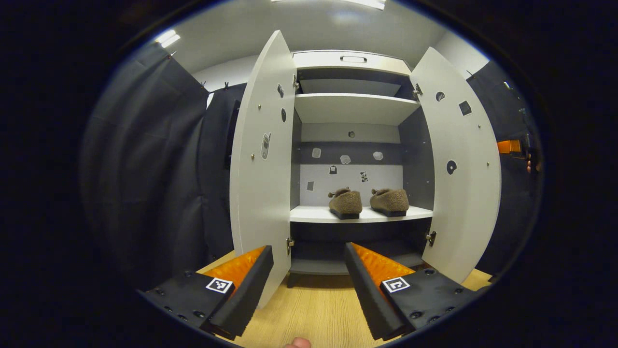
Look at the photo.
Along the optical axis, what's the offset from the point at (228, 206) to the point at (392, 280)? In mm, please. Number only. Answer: -964
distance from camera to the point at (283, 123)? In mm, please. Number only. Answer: 375
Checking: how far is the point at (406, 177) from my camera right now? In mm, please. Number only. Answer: 631
